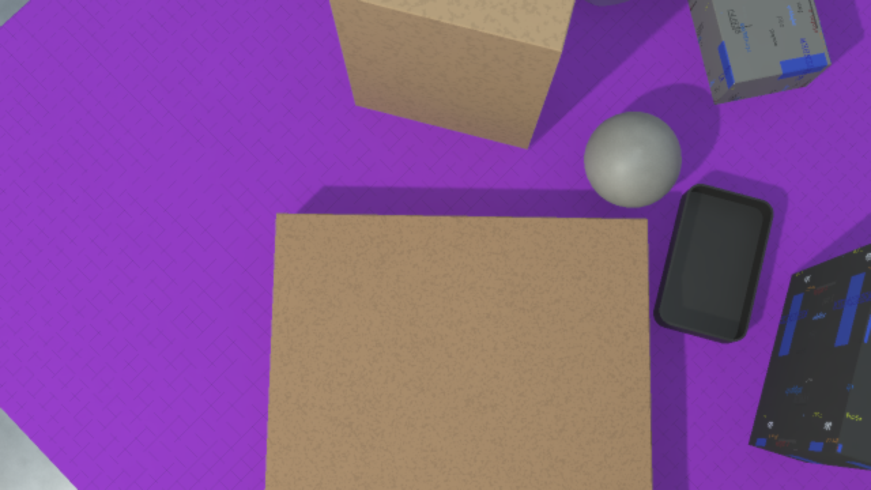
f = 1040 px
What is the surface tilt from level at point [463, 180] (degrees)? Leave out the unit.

0

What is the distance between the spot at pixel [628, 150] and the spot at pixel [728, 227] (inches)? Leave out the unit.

4

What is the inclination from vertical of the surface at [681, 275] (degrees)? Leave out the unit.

90

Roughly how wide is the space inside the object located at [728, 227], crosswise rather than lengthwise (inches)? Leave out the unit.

2

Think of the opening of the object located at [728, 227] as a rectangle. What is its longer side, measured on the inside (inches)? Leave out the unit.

4

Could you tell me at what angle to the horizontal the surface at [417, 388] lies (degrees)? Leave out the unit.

0

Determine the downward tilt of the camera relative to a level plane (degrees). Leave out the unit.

81

